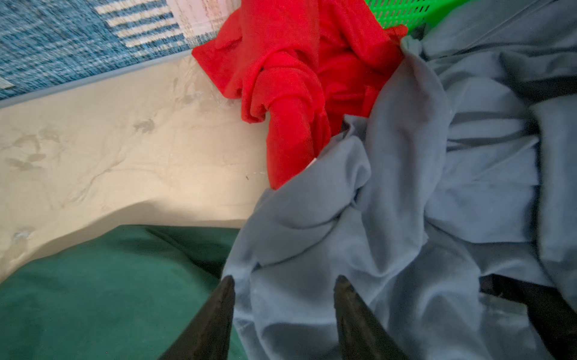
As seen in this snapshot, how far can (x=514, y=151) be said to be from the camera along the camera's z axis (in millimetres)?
148

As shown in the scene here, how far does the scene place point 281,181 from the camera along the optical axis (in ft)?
0.431

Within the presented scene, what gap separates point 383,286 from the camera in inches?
4.86

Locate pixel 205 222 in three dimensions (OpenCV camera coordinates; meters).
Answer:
(-0.086, 0.045, 0.220)

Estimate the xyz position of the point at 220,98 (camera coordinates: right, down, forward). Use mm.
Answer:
(-78, -89, 244)

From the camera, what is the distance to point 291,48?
0.467 feet

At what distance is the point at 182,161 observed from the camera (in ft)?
0.754

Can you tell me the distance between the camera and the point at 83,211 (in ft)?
0.710

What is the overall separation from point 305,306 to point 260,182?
0.139 metres

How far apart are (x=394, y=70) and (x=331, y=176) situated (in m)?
0.176

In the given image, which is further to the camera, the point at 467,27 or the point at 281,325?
the point at 467,27

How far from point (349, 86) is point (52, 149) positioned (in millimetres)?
341

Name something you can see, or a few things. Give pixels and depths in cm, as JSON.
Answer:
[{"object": "bright green plastic basket", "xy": [406, 12], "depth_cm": 23.1}, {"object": "grey-blue t-shirt", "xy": [437, 187], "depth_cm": 15.1}]

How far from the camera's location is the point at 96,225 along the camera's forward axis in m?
0.215

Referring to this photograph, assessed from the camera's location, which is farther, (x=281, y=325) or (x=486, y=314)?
(x=486, y=314)

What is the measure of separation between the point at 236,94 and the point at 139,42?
158 millimetres

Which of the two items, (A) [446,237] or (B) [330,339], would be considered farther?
(A) [446,237]

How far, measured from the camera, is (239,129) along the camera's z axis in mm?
239
